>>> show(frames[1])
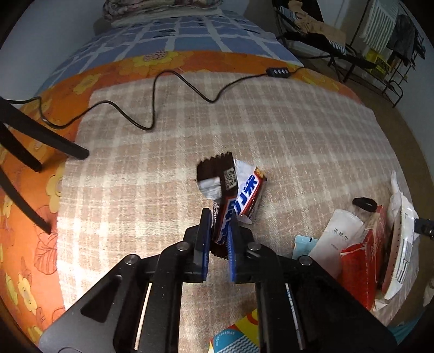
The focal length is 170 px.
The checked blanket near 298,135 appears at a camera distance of 7.7 in.
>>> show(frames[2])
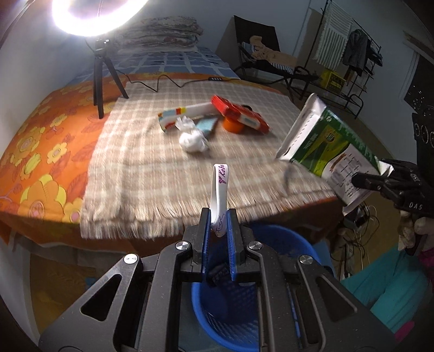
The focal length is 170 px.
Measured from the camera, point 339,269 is 18.3 in away.
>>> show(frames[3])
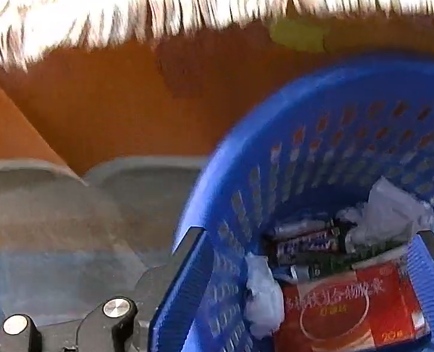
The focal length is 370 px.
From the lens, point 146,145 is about 10.3 in away.
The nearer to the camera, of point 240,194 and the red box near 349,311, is point 240,194.
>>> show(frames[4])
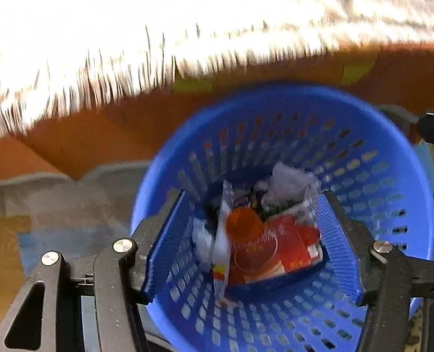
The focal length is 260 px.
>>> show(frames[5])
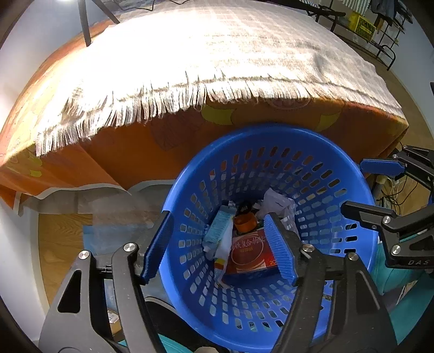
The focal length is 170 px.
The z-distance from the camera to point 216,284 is 9.0 in.
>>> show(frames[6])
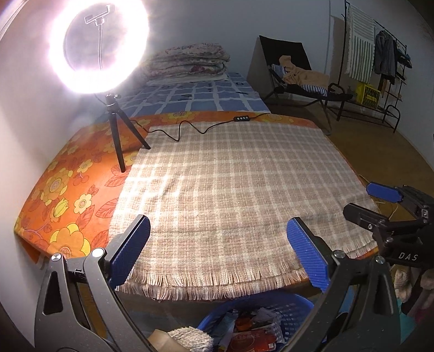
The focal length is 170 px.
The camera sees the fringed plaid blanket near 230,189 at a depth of 14.3 in.
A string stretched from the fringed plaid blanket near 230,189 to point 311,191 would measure 7.8 in.
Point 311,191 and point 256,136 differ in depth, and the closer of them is point 311,191.
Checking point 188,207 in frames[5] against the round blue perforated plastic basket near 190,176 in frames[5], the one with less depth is the round blue perforated plastic basket near 190,176 in frames[5].
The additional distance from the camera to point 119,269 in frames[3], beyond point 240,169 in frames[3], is 9.3 in.
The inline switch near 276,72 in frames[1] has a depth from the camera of 10.1 in.
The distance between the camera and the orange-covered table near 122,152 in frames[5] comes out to 6.7 in.
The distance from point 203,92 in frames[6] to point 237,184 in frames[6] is 32.5 in.
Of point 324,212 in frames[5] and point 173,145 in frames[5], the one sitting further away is point 324,212 in frames[5].
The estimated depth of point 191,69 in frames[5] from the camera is 5.3 in.
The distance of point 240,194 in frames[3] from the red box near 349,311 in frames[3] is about 7.5 in.
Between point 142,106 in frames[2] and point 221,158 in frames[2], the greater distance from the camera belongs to point 142,106 in frames[2].
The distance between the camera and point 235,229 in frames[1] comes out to 3.6 in.
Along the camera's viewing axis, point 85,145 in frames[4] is 8.5 in out.
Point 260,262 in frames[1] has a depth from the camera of 2.7 in.
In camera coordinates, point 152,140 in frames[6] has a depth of 20.0 in.
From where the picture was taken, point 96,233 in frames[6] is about 11.0 in away.
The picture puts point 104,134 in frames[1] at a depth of 6.5 in.
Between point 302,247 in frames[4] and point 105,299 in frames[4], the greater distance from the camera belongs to point 302,247 in frames[4].
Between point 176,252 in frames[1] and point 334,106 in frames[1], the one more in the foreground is point 176,252 in frames[1].
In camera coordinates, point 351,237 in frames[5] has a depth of 6.5 in.
